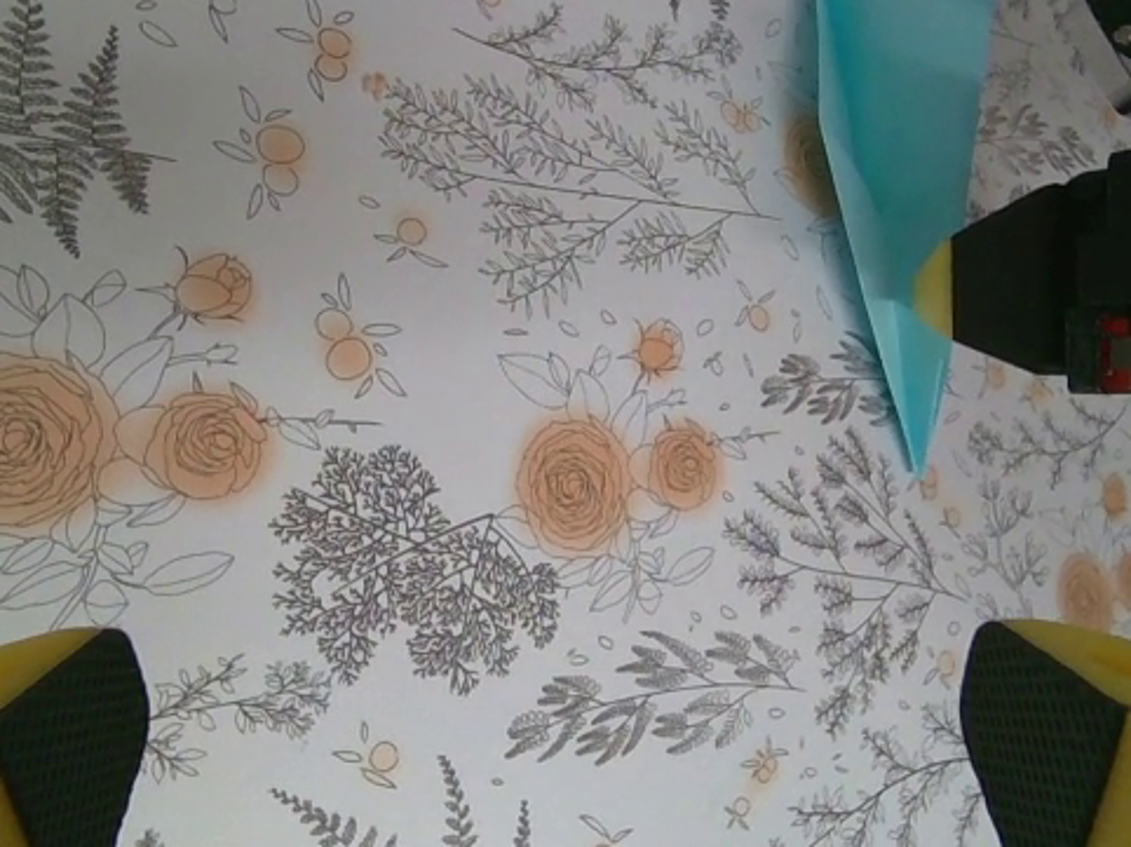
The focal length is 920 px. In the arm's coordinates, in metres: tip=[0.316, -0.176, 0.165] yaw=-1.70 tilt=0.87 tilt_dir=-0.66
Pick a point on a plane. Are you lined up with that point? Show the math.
Plane: pixel (902, 167)
Going straight down, the gripper lands at: (227, 622)
Error right in the image ≈ 0.232 m
Error up in the image ≈ 0.158 m
Image right, in the arm's axes = (cos(yaw), sin(yaw)) = (cos(-1.70), sin(-1.70)) = (-0.129, -0.992)
Image up, in the arm's axes = (-sin(yaw), cos(yaw)) = (0.992, -0.129)
Move = error right × image right + error up × image up = 0.232 × (-0.129, -0.992) + 0.158 × (0.992, -0.129) = (0.127, -0.251) m
Goal = tip + move = (0.316, -0.176) + (0.127, -0.251) = (0.443, -0.427) m
Length of the move = √(0.127² + (-0.251)²) = 0.281 m
Lined up (within 0.02 m)? 0.281 ≥ 0.02, so no
